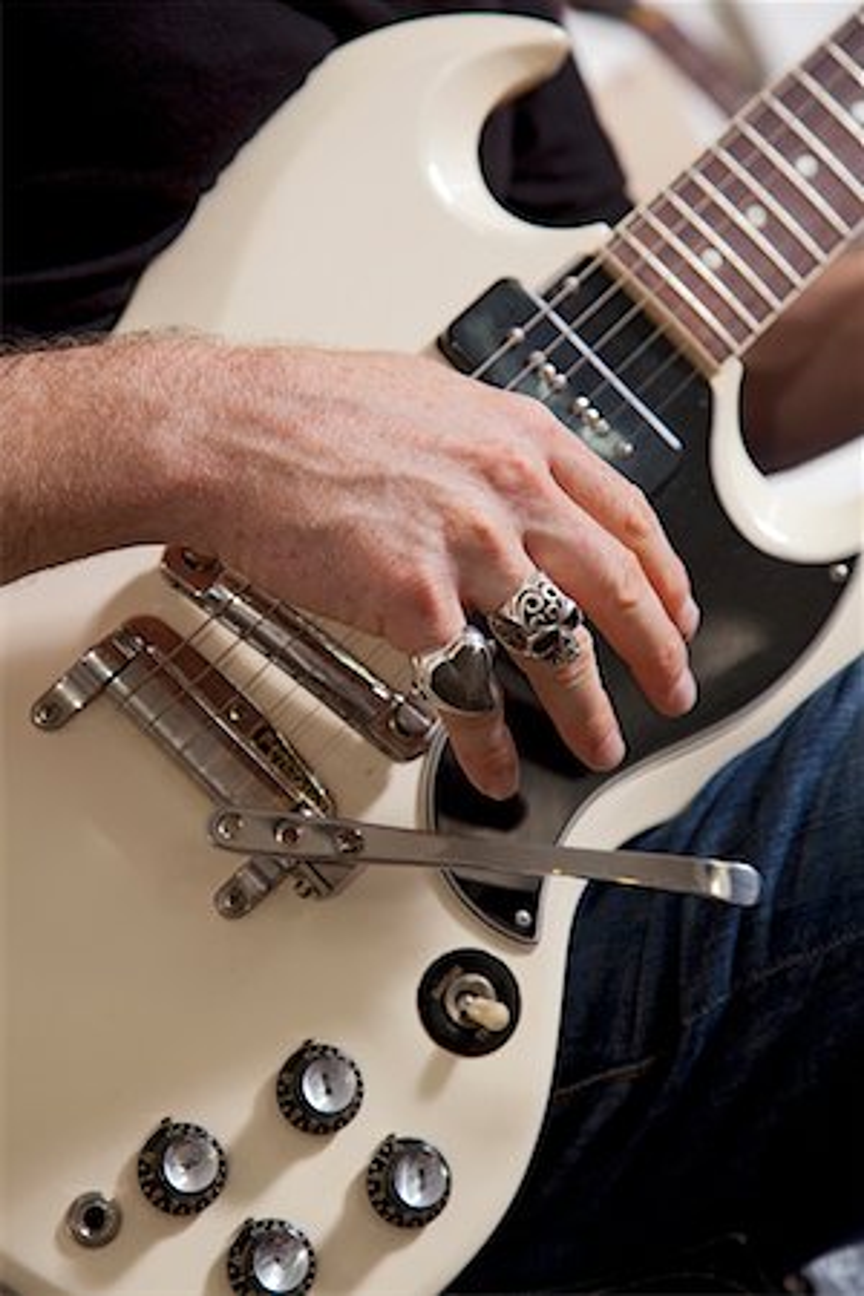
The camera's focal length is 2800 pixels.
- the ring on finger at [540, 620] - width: 2.4 cm
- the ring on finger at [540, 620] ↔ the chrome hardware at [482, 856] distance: 7.8 cm
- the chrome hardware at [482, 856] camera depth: 79.2 cm
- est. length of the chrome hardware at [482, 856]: 15.5 cm
